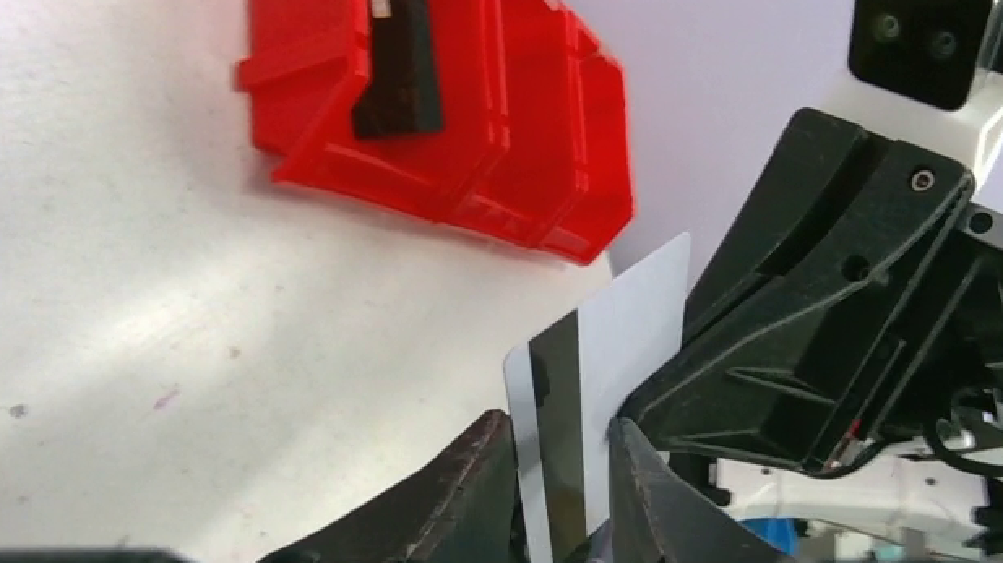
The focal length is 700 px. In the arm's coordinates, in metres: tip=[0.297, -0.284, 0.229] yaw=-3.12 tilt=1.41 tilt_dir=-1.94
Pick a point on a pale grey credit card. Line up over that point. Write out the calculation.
Pale grey credit card: pixel (583, 364)
Where the gripper would land: (548, 429)
Error right in the image ≈ -0.002 m
Error up in the image ≈ 0.013 m
Image right, in the arm's axes = (cos(yaw), sin(yaw)) = (cos(-3.12), sin(-3.12)) = (-1.000, -0.022)
Image up, in the arm's axes = (-sin(yaw), cos(yaw)) = (0.022, -1.000)
Move = error right × image right + error up × image up = -0.002 × (-1.000, -0.022) + 0.013 × (0.022, -1.000) = (0.002, -0.013) m
Target = tip + move = (0.297, -0.284) + (0.002, -0.013) = (0.299, -0.297) m
Distance to move = √(0.002² + (-0.013)²) = 0.013 m
Lined up before the move (within 0.02 m)? 0.013 < 0.02, so yes
